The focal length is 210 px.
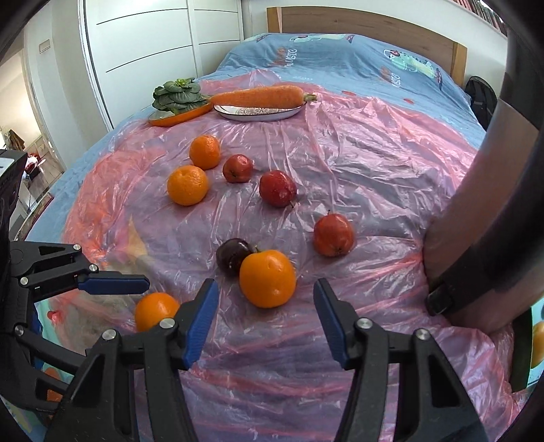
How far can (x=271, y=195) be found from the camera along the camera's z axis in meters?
0.186

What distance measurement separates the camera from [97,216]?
0.660 ft

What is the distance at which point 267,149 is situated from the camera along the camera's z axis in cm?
24.9

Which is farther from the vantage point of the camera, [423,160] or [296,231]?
[423,160]

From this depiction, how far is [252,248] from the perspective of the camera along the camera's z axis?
0.524 feet

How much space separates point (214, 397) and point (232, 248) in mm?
109

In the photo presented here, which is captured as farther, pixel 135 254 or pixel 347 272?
pixel 135 254

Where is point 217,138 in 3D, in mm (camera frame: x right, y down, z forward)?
(-72, -134, 289)

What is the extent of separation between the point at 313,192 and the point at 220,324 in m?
0.143

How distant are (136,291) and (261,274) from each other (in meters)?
0.100

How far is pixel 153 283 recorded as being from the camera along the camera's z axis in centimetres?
15.3

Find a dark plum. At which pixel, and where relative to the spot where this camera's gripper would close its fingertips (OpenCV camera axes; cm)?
(233,255), offset (-2.5, -1.6, 2.4)

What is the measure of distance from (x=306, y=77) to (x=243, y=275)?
72.1 cm

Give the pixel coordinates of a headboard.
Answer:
(357, 24)

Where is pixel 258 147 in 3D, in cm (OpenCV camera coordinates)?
(-1.0, -10.4, 25.6)

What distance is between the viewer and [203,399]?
0.310 ft

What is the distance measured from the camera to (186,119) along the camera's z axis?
37.7 centimetres

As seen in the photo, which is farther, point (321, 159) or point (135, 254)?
point (321, 159)

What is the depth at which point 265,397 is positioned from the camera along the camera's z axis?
0.312 ft
